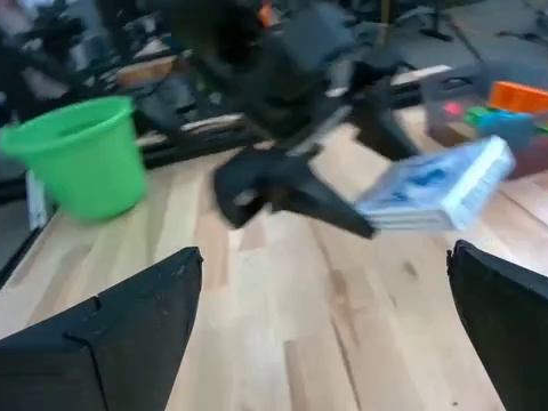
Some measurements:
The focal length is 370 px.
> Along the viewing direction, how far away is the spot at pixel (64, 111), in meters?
0.556 meters
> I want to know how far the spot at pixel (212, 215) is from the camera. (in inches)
19.1 inches
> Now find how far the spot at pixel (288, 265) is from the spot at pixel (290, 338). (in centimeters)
8.7 centimeters
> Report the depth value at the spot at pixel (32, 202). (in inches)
22.5 inches
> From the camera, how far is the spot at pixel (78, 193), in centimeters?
49.3 centimeters
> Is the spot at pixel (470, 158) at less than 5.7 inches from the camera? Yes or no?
No
